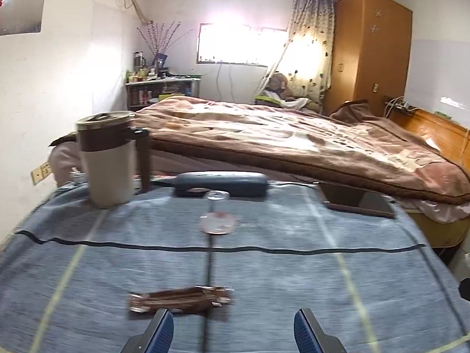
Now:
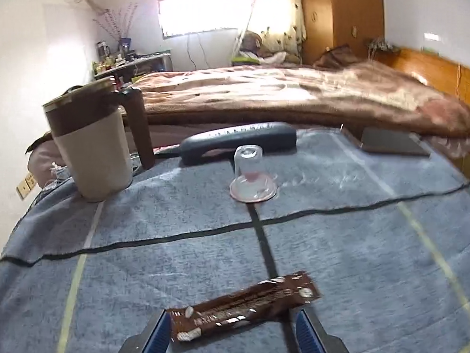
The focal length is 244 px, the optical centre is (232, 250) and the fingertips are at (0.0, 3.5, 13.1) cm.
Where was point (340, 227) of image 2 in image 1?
[274, 263]
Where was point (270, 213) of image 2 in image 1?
[222, 244]
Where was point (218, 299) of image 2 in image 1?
[165, 292]
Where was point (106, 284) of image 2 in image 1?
[95, 268]
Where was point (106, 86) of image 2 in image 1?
[127, 121]
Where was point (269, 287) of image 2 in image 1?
[199, 291]
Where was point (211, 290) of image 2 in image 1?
[164, 286]
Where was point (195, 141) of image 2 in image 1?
[186, 178]
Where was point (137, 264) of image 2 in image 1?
[119, 260]
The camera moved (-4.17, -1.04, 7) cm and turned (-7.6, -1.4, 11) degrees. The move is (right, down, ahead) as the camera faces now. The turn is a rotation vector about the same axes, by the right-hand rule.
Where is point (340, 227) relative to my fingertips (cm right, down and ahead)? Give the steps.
Match in image 1: (274, 263)
Lens distortion: too large to triangulate
Depth: about 19.1 cm
Right of the camera: about 9.1 cm
Down from the camera: about -2.0 cm
From the fingertips = (right, down, depth) - fingertips = (9.1, -2.0, 19.1) - (0.0, 3.5, 13.1) = (9.1, -5.5, 6.0) cm
Is that point where the fingertips would close? no
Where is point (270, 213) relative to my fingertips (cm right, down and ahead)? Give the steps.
Match in image 1: (222, 244)
Lens distortion: small
Without the rotation = (222, 244) rotated by (7.6, 1.4, -11) degrees = (224, 213)
Parallax in x = 224 - 270 = -46 px
Pixels from centre = 224 - 232 = -8 px
Depth = (focal length * move right - pixels from centre * move ahead) / parallax = (244 * (-4.17) - (-8) * 7) / (-46) = (-1017.48 - (-56)) / (-46) = -961.48 / (-46) = 20.9 cm
Right of the camera = (x - centre x) * depth / focal length = (270 - 232) * 20.9 / 244 = 3.3 cm
Down from the camera = (y - centre y) * depth / focal length = (213 - 250) * 20.9 / 244 = -3.2 cm
From the fingertips = (right, down, depth) - fingertips = (3.3, -3.2, 20.9) - (0.0, 3.5, 13.1) = (3.3, -6.7, 7.8) cm
Is that point where the fingertips would close? no
